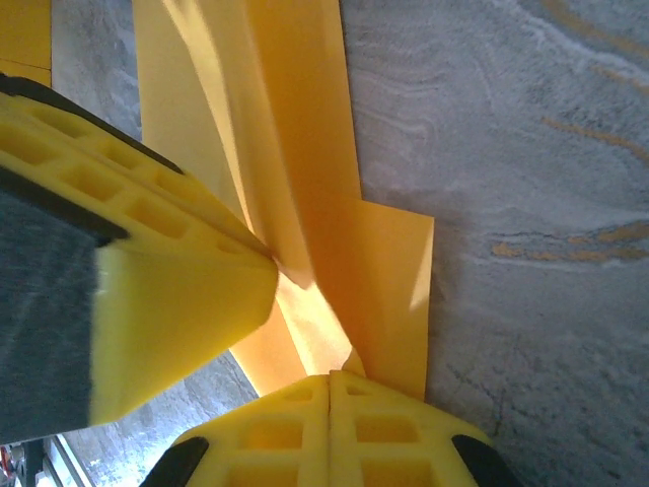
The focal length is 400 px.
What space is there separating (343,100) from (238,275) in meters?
0.044

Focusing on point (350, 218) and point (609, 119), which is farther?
point (350, 218)

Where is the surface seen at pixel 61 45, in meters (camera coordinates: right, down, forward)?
(-0.134, -0.101, 0.199)

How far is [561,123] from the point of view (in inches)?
2.43

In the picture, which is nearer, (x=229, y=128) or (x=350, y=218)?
(x=350, y=218)

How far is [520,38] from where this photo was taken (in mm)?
65

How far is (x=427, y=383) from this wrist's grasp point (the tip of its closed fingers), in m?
0.024

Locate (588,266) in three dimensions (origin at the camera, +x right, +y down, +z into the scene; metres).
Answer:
(0.041, 0.003, 0.061)

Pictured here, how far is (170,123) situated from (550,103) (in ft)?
0.376

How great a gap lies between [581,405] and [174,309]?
2.68 inches

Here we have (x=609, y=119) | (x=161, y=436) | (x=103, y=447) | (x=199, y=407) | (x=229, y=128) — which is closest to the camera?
(x=609, y=119)

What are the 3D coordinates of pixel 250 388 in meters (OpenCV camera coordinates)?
(-0.023, 0.043, 0.119)

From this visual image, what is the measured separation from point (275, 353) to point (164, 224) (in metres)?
0.050

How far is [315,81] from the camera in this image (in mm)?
89

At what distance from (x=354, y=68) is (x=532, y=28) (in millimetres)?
36

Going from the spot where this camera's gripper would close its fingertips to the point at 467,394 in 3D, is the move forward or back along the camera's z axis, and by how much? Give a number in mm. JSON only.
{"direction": "back", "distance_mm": 18}

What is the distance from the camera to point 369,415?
71 mm

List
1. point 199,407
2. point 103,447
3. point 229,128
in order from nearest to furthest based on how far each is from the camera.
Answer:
point 229,128
point 199,407
point 103,447

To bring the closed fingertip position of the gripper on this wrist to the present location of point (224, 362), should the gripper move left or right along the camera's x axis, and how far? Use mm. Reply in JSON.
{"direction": "left", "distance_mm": 34}

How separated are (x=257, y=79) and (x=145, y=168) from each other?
0.035 metres

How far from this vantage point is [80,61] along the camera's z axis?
0.607ft

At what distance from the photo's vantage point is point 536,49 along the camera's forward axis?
0.207 ft

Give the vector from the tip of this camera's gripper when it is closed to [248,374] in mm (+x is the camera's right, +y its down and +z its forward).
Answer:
(-24, 3, 23)

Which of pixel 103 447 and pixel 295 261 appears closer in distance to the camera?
pixel 295 261

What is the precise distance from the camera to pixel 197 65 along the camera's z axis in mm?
119

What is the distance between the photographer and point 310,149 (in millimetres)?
91

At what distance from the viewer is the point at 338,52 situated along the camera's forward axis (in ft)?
0.284
